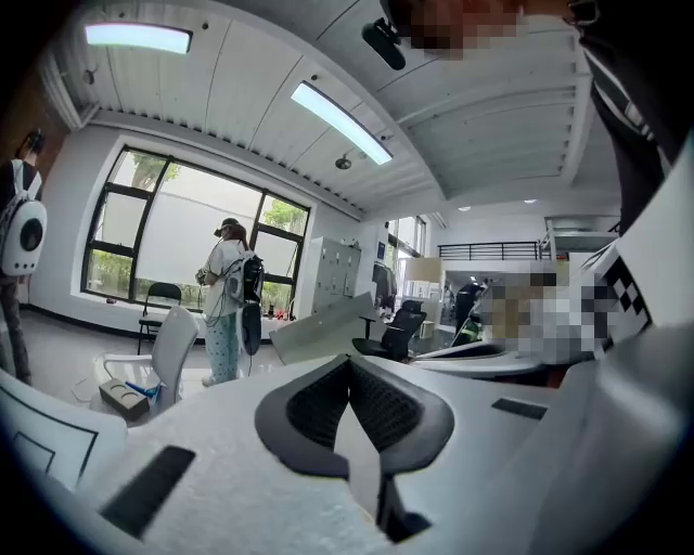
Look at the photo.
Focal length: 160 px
Judging from the image, how far is pixel <343, 141> from the backpack at <229, 293>? In metres, please. Leave out the unit.
2.13
Judging from the image, how far is pixel <298, 210> from pixel <298, 309>? In metres, please. Leave out the unit.
1.89
Judging from the image, how far is pixel <385, 223> from pixel <291, 236>? In metres, please. Leave out the unit.
2.78
Judging from the image, how far is pixel <479, 197> from pixel <257, 173>? In metres, please. Leave out the unit.
3.48
Distance of the backpack at <229, 293> from the lens? In metres, please. Leave out the unit.
1.12
What distance is pixel <479, 197> from the camera at? In metres, please. Leave out the unit.
1.98
